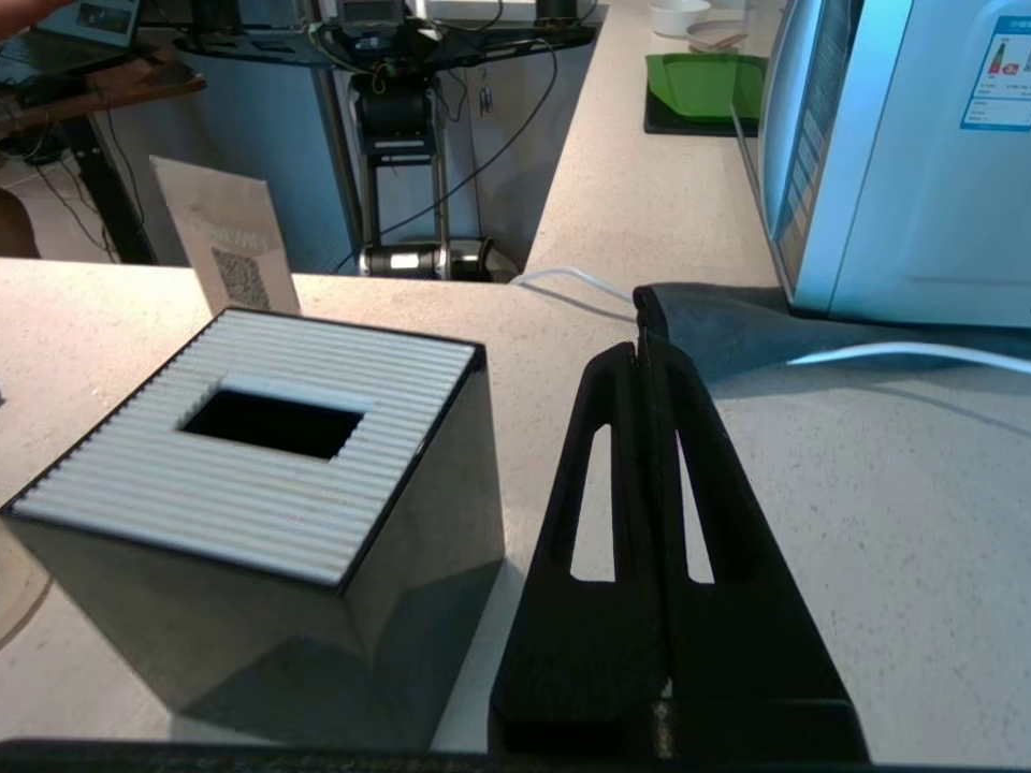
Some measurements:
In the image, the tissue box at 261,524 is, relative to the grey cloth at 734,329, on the left.
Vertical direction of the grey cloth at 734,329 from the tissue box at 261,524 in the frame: up
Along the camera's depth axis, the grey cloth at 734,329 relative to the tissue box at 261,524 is farther.
